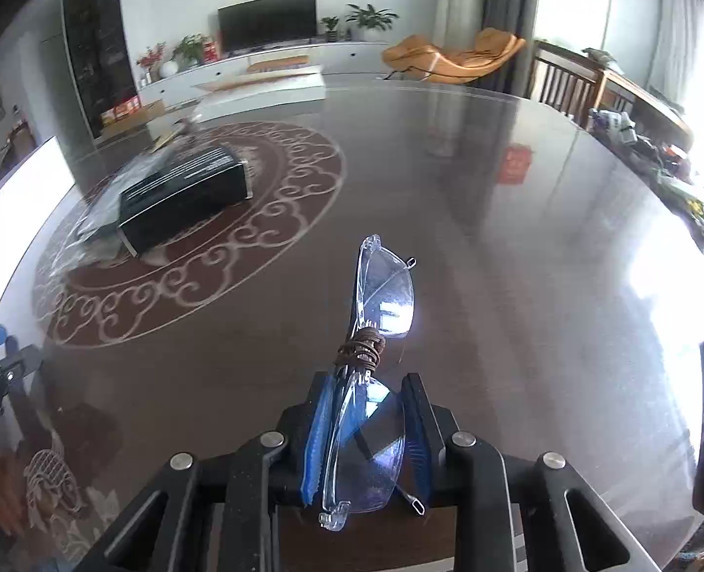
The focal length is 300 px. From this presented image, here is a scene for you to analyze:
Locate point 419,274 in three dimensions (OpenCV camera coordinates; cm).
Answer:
(3.8, -0.7, 17.0)

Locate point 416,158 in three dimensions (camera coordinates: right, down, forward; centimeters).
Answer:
(5.9, -12.0, 26.1)

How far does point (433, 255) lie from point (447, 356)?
0.223ft

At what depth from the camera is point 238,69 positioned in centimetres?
208.1

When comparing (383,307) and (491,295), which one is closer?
(383,307)

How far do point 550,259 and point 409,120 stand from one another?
0.814ft

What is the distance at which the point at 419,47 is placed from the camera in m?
1.42

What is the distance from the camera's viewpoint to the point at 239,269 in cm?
17.7

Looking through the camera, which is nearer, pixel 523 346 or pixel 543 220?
pixel 523 346

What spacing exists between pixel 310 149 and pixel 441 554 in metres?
0.32

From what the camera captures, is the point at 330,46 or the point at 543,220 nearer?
the point at 543,220

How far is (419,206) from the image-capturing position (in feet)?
0.70

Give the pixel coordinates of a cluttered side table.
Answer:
(629, 136)

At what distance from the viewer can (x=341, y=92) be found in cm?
41.7

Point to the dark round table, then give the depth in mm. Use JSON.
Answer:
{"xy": [506, 272], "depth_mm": 171}

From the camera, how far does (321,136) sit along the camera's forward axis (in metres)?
0.30

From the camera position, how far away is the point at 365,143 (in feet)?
0.93

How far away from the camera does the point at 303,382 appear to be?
13.1 cm

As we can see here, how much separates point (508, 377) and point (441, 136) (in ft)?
0.89
